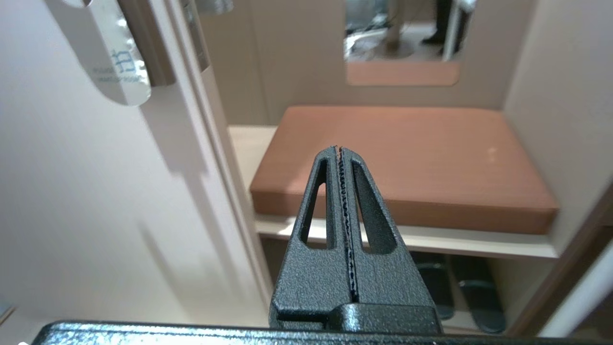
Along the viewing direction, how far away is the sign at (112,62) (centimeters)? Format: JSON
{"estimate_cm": 36.8}
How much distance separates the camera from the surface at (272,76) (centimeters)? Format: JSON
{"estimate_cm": 103.0}
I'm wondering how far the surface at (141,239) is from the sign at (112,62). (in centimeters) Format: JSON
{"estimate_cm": 45.7}
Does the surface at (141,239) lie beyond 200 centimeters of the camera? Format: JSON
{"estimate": false}
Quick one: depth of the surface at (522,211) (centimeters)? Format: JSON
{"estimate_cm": 65.0}
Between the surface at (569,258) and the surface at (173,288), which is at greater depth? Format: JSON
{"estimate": "surface at (173,288)"}
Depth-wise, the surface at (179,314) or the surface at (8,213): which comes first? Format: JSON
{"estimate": "surface at (8,213)"}
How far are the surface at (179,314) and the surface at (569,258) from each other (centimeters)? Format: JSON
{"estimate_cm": 99.1}
